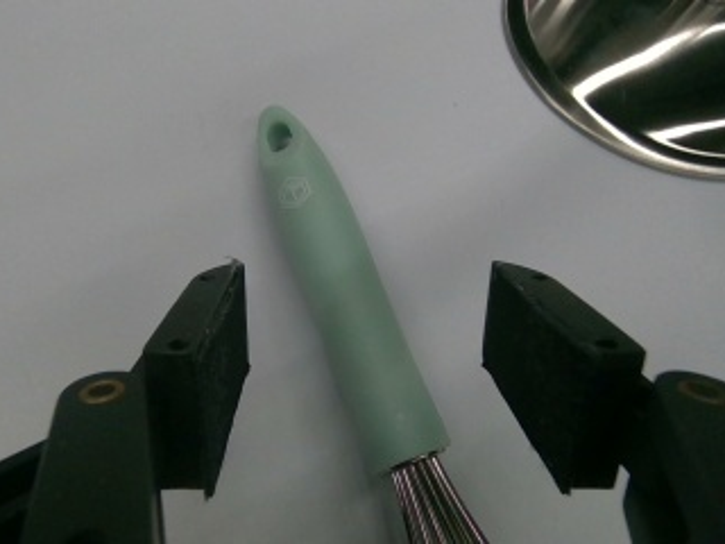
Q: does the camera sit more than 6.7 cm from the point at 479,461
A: yep
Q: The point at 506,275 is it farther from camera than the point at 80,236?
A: nope
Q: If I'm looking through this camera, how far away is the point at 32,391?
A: 14.5 cm
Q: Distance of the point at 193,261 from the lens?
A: 16.5 cm
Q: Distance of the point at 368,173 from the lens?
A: 18.4 cm
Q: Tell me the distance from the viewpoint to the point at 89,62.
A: 19.2 cm
